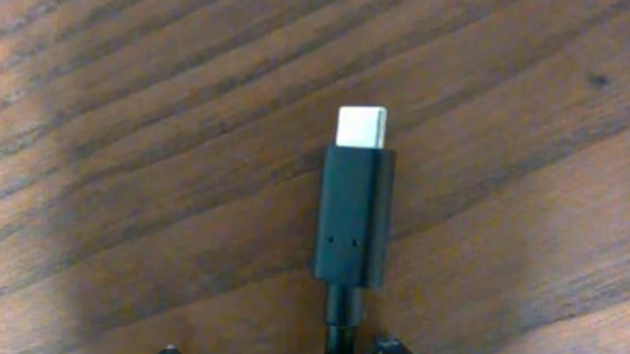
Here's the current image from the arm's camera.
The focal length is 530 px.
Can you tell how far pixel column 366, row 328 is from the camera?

Close to 9.7 cm.

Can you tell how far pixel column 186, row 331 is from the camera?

Close to 9.6 cm.

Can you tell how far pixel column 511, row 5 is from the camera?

Close to 9.2 cm.

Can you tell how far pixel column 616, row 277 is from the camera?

Close to 9.6 cm.

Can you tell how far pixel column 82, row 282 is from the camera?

Close to 9.5 cm.

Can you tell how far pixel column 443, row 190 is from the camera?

Close to 9.5 cm.

